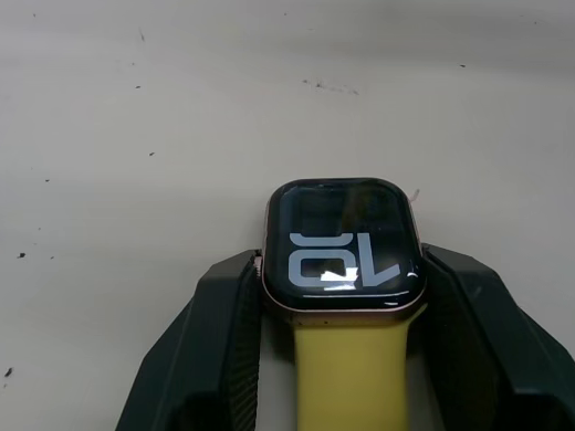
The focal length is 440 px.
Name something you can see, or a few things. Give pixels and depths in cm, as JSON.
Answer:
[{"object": "attached strap", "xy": [351, 396], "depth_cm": 7.6}]

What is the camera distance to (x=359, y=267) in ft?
0.28

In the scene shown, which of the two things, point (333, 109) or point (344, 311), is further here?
point (333, 109)

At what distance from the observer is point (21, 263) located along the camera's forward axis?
10.6cm

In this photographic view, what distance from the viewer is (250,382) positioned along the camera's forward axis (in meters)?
0.08

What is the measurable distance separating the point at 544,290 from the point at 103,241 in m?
0.10

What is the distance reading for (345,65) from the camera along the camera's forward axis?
0.14 meters

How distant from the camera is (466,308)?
0.07 meters

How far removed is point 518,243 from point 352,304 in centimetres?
4.8

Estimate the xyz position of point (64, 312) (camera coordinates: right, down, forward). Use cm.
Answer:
(-5.0, 2.2, 9.7)

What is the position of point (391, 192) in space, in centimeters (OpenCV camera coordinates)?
(2.4, -0.5, 9.7)

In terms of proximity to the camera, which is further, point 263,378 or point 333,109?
point 333,109

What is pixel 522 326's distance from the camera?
0.06m

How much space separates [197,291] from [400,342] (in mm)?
39

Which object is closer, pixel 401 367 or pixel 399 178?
pixel 401 367

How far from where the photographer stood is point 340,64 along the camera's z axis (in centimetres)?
14.0

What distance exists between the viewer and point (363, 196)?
0.10 metres

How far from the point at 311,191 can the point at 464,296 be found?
4.2cm
